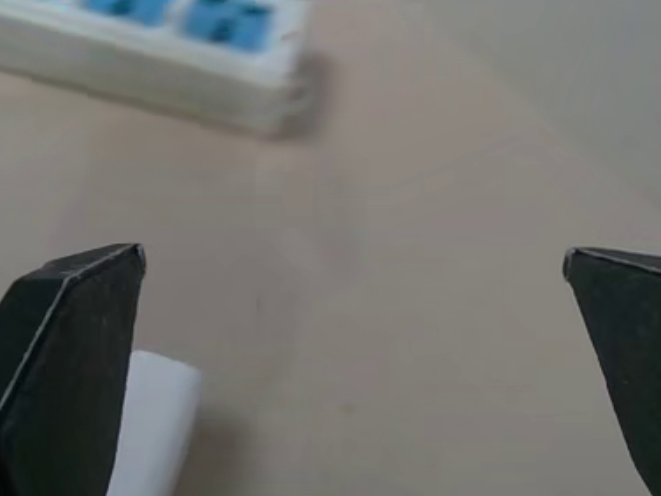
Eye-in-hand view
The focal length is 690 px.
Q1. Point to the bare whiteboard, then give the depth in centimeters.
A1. I can't find the bare whiteboard in this picture.

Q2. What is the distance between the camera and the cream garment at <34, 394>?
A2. This image doesn't seem to have a cream garment in it.

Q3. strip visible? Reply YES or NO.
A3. YES.

